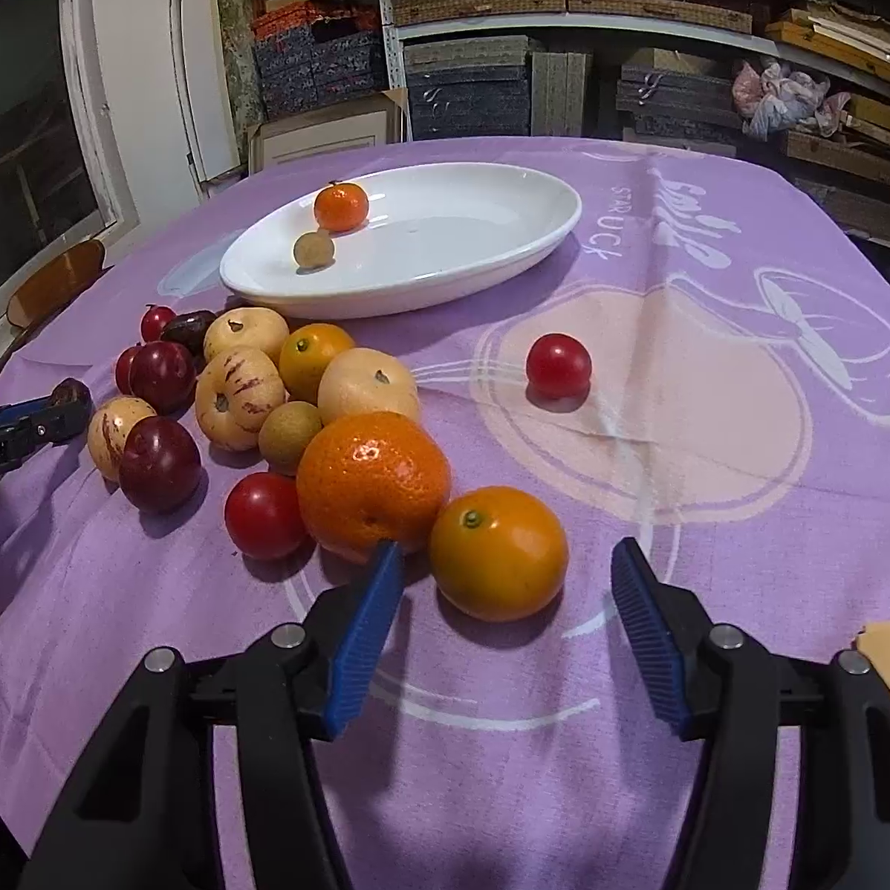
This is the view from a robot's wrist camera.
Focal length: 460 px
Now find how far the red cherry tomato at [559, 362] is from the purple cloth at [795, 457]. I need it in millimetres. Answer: about 109 millimetres
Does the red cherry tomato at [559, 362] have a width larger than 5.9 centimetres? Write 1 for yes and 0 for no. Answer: 0
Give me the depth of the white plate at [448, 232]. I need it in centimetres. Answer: about 31.3 centimetres
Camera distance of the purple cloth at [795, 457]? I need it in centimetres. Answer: about 16.4 centimetres
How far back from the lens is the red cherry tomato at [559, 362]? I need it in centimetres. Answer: about 18.1 centimetres
